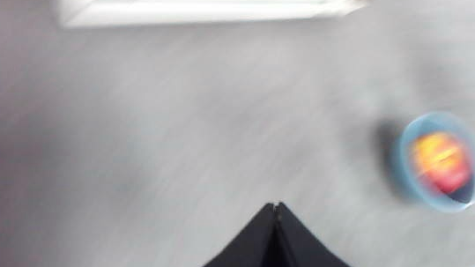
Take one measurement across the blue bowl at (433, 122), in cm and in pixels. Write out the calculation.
Actual size: about 11.8 cm
Opposite edges: (411, 122), (466, 207)
Size in pixels = sqrt((466 - 411)^2 + (207 - 122)^2) = 101 px
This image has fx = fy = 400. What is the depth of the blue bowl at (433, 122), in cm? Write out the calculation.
Depth = focal length * actual size / size in pixels = 400 * 11.8 / 101 = 46.7 cm
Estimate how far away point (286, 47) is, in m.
0.513
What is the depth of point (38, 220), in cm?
32.1
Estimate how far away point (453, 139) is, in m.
0.502
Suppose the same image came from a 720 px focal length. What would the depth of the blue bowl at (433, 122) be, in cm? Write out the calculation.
Depth = focal length * actual size / size in pixels = 720 * 11.8 / 101 = 84.1 cm
